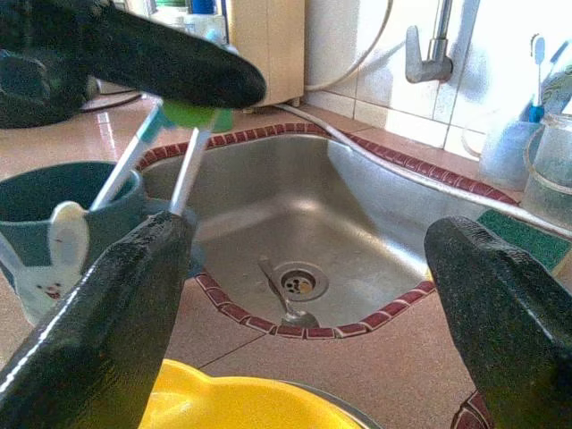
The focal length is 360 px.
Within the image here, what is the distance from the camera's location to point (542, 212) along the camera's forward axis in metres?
0.326

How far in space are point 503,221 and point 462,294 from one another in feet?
0.850

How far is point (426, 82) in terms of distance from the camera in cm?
51.2

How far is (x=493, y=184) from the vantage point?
407 mm

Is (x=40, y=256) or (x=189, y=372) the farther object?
(x=40, y=256)

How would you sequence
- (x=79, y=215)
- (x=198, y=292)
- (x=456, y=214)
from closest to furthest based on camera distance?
(x=79, y=215)
(x=198, y=292)
(x=456, y=214)

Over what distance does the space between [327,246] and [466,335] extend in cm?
49.4

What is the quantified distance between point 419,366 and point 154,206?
0.588ft

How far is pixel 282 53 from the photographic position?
63.6cm

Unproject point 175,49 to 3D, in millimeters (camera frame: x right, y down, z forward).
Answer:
(-45, -66, 146)

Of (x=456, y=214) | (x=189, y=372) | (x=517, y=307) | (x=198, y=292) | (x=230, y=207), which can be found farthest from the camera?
(x=230, y=207)

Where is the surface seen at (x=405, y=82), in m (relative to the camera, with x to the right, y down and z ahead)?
(0.180, -0.193, 0.541)

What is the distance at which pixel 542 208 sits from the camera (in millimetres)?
325

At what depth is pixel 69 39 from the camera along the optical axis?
5.36 inches

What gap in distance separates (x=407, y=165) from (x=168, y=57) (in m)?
0.389

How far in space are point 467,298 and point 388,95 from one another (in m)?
0.549

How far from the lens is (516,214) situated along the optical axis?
34.5 cm

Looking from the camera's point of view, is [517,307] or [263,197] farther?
[263,197]

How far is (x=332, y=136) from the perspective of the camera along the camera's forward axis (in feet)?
1.923

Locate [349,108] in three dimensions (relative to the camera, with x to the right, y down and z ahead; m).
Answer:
(0.114, -0.184, 0.649)

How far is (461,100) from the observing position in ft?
1.565

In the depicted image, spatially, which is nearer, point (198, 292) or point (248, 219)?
point (198, 292)

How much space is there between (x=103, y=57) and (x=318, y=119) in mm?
494
